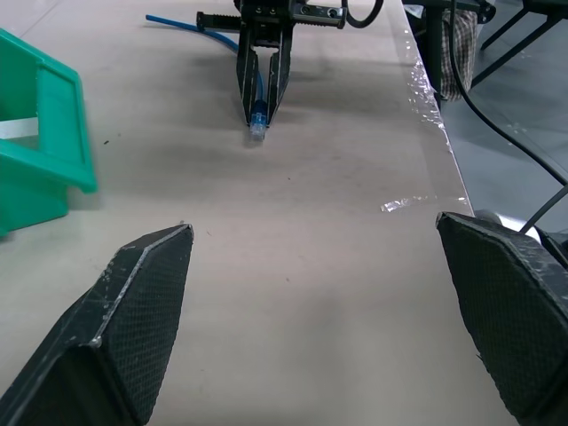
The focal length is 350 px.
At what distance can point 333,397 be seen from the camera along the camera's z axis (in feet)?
0.46

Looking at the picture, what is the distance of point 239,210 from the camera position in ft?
0.68

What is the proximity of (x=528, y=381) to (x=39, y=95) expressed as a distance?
269 millimetres

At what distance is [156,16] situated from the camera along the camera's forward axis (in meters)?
0.36

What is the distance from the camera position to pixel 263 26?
264 millimetres

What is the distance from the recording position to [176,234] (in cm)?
9.0

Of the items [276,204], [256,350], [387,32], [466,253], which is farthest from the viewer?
[387,32]

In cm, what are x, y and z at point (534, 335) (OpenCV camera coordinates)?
(4.5, 2.2, 6.2)

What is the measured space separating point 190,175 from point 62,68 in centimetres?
12.7

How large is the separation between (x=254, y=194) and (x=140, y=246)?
0.456 feet

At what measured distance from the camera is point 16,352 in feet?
0.50

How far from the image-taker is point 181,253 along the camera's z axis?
9.2 cm

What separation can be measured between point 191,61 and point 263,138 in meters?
0.12

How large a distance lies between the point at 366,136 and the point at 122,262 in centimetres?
21.1

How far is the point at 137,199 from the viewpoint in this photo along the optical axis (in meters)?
0.21

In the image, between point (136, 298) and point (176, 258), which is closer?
point (136, 298)

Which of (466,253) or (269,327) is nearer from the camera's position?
(466,253)

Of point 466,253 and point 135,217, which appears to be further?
point 135,217

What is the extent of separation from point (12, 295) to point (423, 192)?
0.23m

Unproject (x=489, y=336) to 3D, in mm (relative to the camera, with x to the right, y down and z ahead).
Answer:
(45, 27, 75)

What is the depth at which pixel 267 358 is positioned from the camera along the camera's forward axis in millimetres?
151

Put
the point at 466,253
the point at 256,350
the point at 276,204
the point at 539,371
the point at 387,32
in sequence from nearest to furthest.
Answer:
1. the point at 539,371
2. the point at 466,253
3. the point at 256,350
4. the point at 276,204
5. the point at 387,32

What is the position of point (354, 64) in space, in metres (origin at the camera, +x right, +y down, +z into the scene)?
(0.063, -0.133, 0.310)
